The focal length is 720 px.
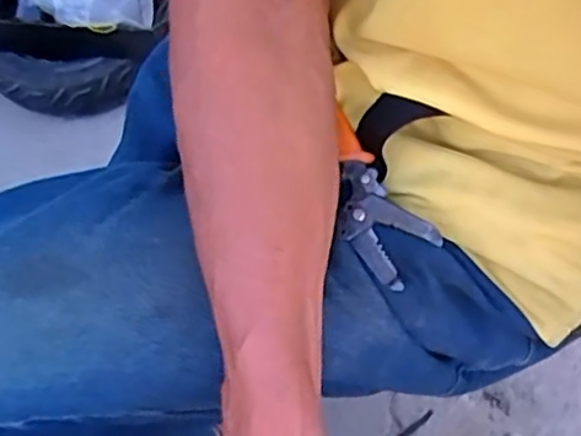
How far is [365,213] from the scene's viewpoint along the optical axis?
0.414 meters

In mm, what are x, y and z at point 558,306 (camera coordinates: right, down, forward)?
(157, 52, 415)

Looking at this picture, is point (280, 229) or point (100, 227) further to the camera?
point (100, 227)

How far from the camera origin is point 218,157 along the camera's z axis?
0.369 metres

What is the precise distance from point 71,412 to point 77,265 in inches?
3.66

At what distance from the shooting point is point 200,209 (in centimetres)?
37.7

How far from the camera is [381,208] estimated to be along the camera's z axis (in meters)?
0.411

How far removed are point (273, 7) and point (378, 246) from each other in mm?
141

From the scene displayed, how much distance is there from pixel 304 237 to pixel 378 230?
5.7cm

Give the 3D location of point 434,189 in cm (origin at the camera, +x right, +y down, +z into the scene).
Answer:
(8.2, -1.5, 40.9)

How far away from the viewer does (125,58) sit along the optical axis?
1109 millimetres

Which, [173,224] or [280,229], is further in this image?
[173,224]

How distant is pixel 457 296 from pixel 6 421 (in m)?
0.280

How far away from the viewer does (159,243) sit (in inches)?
16.63

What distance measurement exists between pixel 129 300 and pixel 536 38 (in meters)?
0.248

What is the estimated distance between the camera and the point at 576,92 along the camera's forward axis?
32.0 cm

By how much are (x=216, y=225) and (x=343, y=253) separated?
3.24 inches

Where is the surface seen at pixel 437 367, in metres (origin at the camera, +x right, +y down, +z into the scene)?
(0.092, 0.094, 0.439)

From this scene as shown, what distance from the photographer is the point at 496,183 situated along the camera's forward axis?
0.399m

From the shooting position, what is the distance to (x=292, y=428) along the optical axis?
13.74 inches
